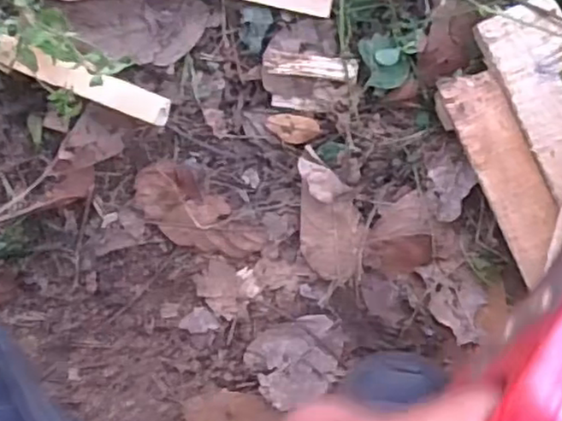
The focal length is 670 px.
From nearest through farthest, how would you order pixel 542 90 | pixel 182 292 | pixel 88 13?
pixel 542 90, pixel 88 13, pixel 182 292

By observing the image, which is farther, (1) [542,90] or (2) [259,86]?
(2) [259,86]

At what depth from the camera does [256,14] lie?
1.463 ft

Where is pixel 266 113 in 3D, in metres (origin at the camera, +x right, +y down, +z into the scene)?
(-0.010, -0.069, 0.471)

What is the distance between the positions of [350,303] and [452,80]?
0.17m

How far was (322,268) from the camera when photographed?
48.0 centimetres

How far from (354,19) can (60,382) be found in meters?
0.36

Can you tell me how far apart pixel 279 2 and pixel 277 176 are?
12.0cm

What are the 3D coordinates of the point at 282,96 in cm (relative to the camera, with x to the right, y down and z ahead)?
(0.1, -7.9, 46.3)

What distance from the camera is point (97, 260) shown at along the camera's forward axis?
504mm

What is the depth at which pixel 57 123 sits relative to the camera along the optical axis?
1.546ft

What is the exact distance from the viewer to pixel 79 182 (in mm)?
493

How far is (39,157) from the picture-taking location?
48.0cm

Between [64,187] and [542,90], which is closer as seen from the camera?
[542,90]

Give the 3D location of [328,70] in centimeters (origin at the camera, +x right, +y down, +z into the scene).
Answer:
(3.3, -9.5, 44.9)

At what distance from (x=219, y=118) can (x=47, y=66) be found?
11.5 centimetres

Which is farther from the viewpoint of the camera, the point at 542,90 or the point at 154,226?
the point at 154,226

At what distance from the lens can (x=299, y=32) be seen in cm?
45.1

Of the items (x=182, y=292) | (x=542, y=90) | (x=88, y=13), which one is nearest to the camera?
(x=542, y=90)

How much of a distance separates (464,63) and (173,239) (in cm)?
24.2

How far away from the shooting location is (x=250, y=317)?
50.3cm

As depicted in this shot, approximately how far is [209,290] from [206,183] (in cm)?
8.2

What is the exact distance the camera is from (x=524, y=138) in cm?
42.5
